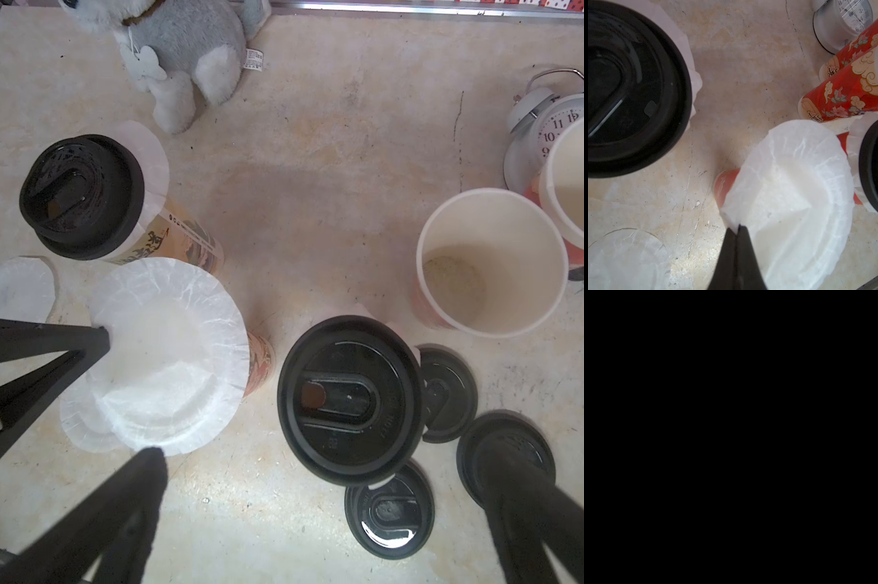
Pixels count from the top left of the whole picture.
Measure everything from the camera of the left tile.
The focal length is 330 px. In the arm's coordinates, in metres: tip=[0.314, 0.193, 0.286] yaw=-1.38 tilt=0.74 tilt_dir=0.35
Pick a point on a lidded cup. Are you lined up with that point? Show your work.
Lidded cup: pixel (349, 399)
Where the gripper would land if lowered straight down: (343, 430)
Offset right in the image ≈ 0.004 m
Offset up in the image ≈ 0.015 m
Image right, in the arm's axes = (cos(yaw), sin(yaw)) = (cos(-1.38), sin(-1.38)) = (0.190, -0.982)
Image up, in the arm's axes = (-sin(yaw), cos(yaw)) = (0.982, 0.190)
Move = offset right × image right + offset up × image up = 0.004 × (0.190, -0.982) + 0.015 × (0.982, 0.190) = (0.015, -0.001) m
New position = tip + move = (0.314, 0.193) + (0.015, -0.001) = (0.329, 0.192) m
Length of the move = √(0.015² + (-0.001)²) = 0.015 m
Lined up (within 0.02 m)? 0.015 < 0.02, so yes
